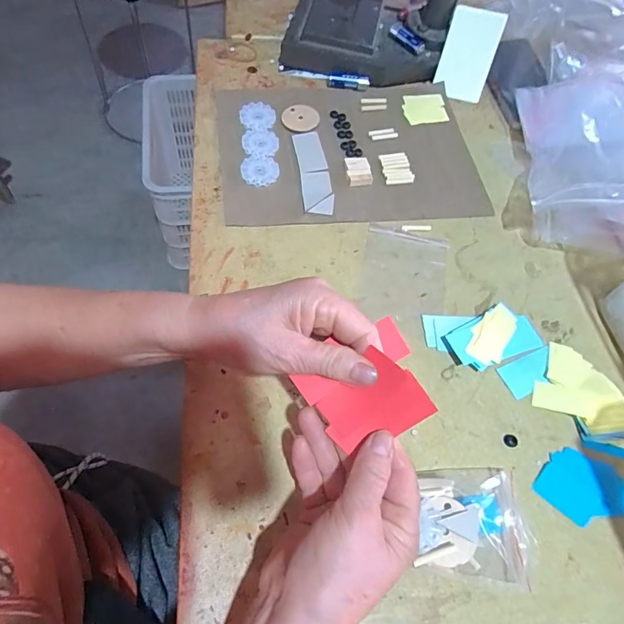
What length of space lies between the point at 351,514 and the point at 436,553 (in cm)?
9.3

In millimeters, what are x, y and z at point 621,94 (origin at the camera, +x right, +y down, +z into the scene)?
(327, -228, 497)

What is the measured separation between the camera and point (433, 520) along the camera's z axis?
27.3 cm

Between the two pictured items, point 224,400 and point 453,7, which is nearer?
point 224,400

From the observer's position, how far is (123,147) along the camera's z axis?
1.456 m

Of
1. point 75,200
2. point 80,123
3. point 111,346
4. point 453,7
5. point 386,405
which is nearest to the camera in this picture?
point 386,405

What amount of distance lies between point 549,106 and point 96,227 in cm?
124.9

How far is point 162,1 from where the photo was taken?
1.809 metres

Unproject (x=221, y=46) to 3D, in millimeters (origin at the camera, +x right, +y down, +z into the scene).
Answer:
(-115, -330, 548)

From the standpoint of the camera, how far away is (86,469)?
0.412 metres

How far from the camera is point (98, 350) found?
0.928ft

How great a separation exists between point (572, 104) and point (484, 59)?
115 millimetres

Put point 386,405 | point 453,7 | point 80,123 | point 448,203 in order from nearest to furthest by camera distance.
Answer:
point 386,405
point 448,203
point 453,7
point 80,123

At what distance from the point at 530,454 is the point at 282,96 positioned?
457mm

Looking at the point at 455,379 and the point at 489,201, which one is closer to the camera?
the point at 455,379

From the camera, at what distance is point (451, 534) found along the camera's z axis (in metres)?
0.273

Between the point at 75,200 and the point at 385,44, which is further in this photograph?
the point at 75,200

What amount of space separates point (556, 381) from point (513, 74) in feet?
1.352

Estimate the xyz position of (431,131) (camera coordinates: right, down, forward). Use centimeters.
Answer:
(13.6, -20.7, 51.9)

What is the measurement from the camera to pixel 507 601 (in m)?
0.283

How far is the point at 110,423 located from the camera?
1.003 m

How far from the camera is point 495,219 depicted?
46.4 centimetres

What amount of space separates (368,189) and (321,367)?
26.7 cm
